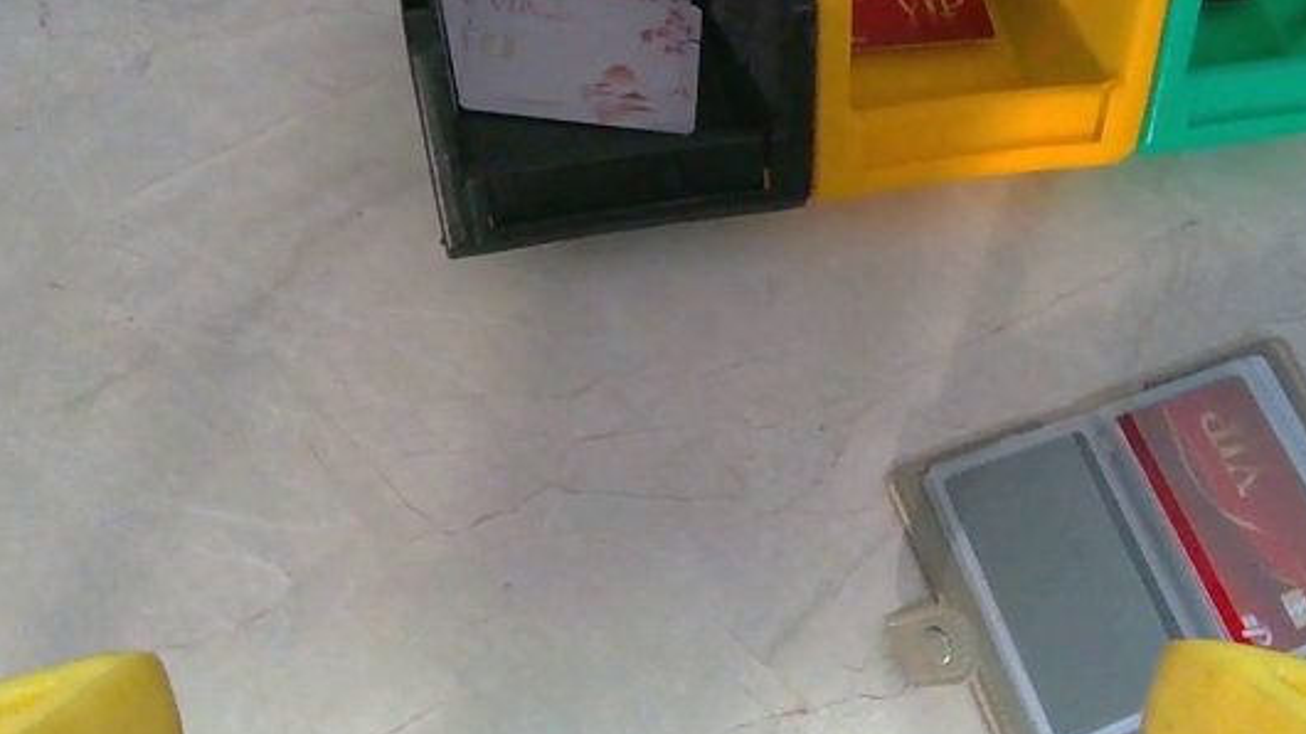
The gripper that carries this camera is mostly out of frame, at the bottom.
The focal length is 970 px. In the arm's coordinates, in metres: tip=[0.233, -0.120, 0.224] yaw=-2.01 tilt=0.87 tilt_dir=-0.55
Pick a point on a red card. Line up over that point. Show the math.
Red card: pixel (1245, 501)
Going straight down, the gripper lands at: (567, 731)
Error right in the picture ≈ 0.222 m
Error up in the picture ≈ 0.068 m
Picture right, in the arm's axes = (cos(yaw), sin(yaw)) = (cos(-2.01), sin(-2.01)) = (-0.425, -0.905)
Picture up, in the arm's axes = (-sin(yaw), cos(yaw)) = (0.905, -0.425)
Move = error right × picture right + error up × picture up = 0.222 × (-0.425, -0.905) + 0.068 × (0.905, -0.425) = (-0.033, -0.230) m
Target = tip + move = (0.233, -0.120) + (-0.033, -0.230) = (0.200, -0.350) m
Distance to move = √((-0.033)² + (-0.230)²) = 0.232 m
Lined up to begin with (within 0.02 m)? 0.232 ≥ 0.02, so no
